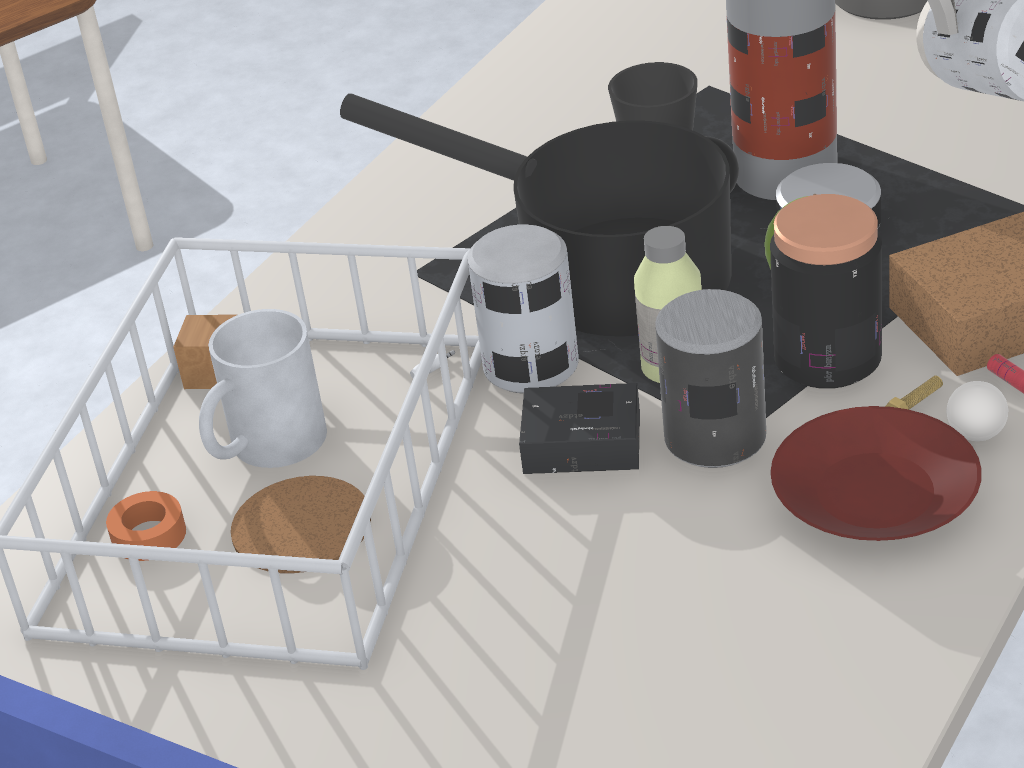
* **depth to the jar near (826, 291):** 5 feet
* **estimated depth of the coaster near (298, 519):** 5 feet
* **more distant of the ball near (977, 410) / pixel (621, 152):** pixel (621, 152)
